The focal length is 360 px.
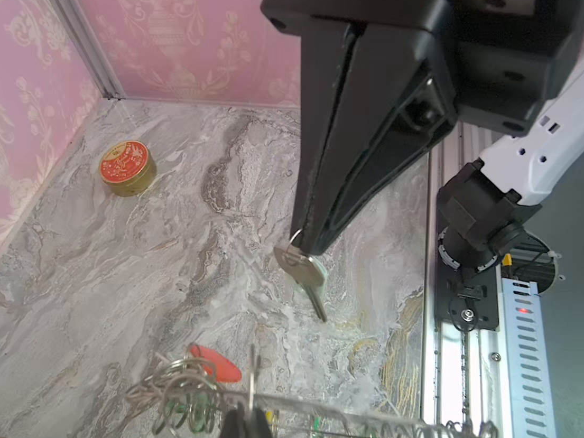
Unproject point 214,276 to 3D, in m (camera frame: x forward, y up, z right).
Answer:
(0.537, -0.083, -0.123)

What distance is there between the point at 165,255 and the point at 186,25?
435 mm

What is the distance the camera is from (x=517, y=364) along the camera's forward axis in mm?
453

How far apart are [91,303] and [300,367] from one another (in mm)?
336

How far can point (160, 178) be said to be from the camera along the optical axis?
0.65m

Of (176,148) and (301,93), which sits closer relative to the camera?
(301,93)

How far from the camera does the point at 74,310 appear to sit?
1.707ft

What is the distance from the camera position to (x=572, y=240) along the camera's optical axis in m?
0.53

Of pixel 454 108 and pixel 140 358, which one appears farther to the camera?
pixel 140 358

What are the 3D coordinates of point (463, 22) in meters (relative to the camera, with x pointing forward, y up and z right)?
(0.124, 0.059, 0.054)

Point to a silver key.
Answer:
(309, 277)

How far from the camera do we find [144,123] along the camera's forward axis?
29.00 inches

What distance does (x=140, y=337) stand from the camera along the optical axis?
492 millimetres

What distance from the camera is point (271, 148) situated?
0.67 m

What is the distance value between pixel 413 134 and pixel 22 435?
0.58 m

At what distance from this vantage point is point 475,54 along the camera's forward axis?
0.418 feet

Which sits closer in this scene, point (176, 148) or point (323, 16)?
point (323, 16)

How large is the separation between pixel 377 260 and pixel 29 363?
1.748ft
